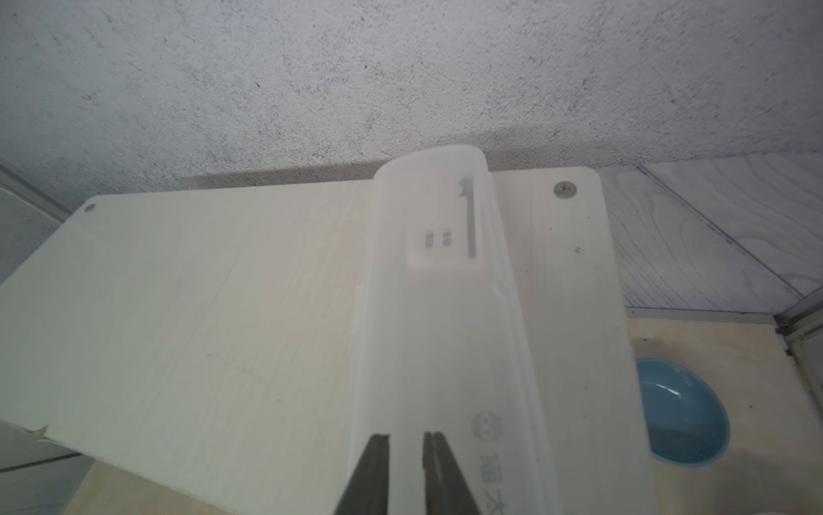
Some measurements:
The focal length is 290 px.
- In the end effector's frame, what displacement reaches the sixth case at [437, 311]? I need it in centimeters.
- 1.3cm right, then 1.4cm up, then 4.8cm forward.
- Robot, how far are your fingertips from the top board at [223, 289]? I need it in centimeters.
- 16.0cm.
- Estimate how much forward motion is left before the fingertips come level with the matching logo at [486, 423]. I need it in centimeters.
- 0.8cm.
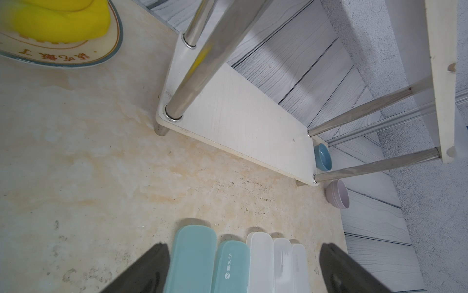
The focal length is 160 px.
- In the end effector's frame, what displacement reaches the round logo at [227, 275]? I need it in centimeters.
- 2.3cm left, then 22.6cm down, then 11.0cm forward.
